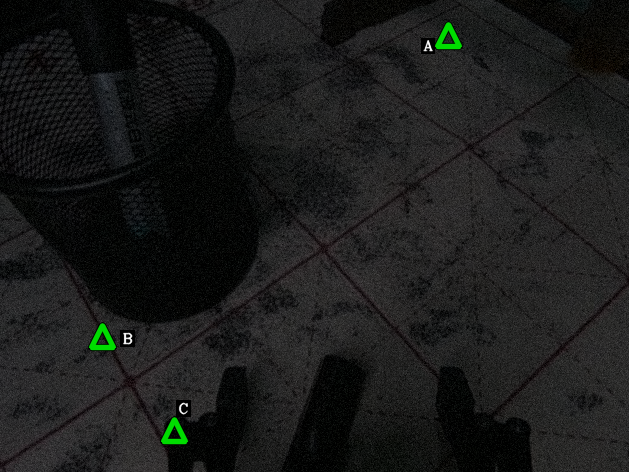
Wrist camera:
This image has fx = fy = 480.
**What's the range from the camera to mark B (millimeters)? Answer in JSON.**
{"result_mm": 204}

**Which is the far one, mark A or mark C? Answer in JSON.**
{"result": "mark A"}

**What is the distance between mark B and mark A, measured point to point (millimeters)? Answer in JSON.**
{"result_mm": 272}

